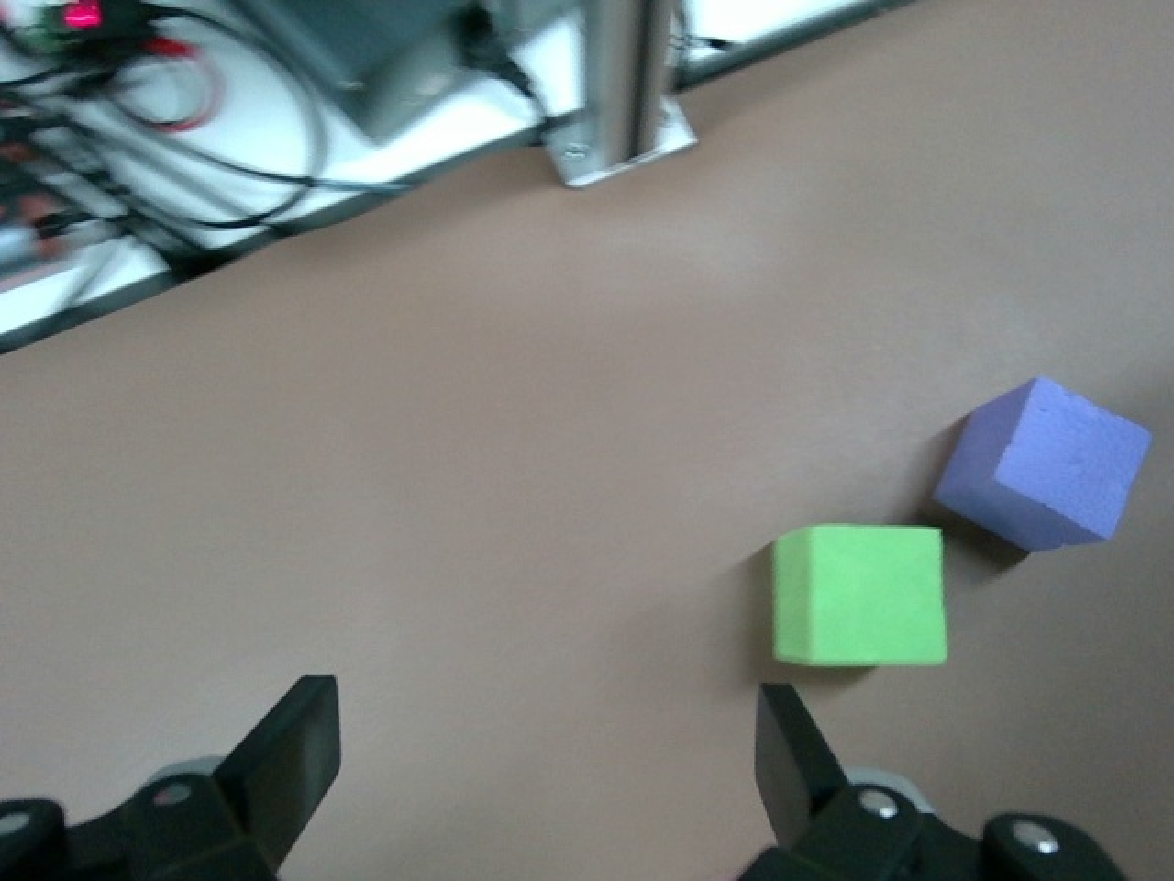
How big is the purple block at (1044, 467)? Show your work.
Actual span ≈ 8.0 cm
Edge pixels: (1009, 539), (1080, 396)
Span in pixels = √((1080 - 1009)² + (539 - 396)²) = 160 px
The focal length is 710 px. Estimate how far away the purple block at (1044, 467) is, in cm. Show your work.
Distance = focal length · actual span / span in pixels = 710 · 8.0 / 160 = 35.5 cm
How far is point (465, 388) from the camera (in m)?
0.400
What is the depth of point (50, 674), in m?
0.363
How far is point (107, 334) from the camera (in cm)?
40.7
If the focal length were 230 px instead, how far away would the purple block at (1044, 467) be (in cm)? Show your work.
Distance = focal length · actual span / span in pixels = 230 · 8.0 / 160 = 11.5 cm
